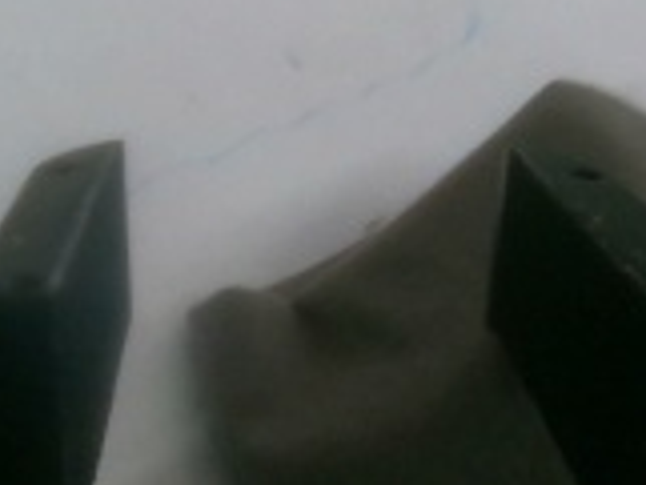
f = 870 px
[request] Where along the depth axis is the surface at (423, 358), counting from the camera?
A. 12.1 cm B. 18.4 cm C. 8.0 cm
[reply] A
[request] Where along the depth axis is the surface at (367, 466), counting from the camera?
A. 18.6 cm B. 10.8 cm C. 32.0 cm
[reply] B
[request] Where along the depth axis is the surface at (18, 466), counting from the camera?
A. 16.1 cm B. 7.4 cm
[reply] B
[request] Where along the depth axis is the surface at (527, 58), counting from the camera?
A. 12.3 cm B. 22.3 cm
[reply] B
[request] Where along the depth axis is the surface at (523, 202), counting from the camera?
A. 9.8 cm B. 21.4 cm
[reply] A
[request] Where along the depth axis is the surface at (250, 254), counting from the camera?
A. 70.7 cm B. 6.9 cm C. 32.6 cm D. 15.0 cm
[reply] D
